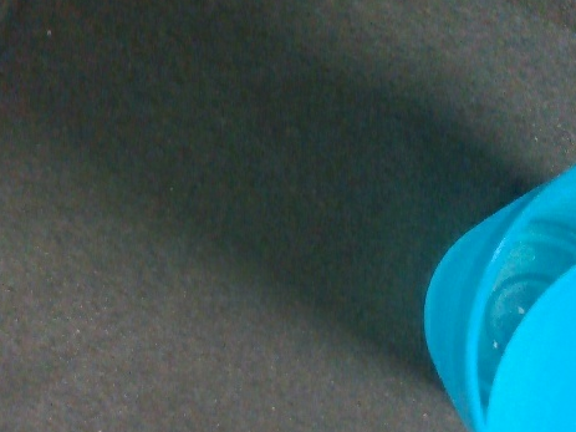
What's the depth to point (146, 188)?
About 208 millimetres.
Please compute the straight-line distance between point (505, 298) and point (100, 397).
About 113 millimetres.
Point (529, 133) — depth?
About 211 millimetres.
What's the range from the camera to point (18, 171)?
About 207 millimetres.
In three-dimensional space, how far apart are point (351, 410) and point (529, 133)?
About 89 millimetres.
Tell me how far into the scene point (200, 333) sits, measured from the camera.
About 207 millimetres.
What's the depth of point (351, 410) in this frame?
About 207 millimetres.
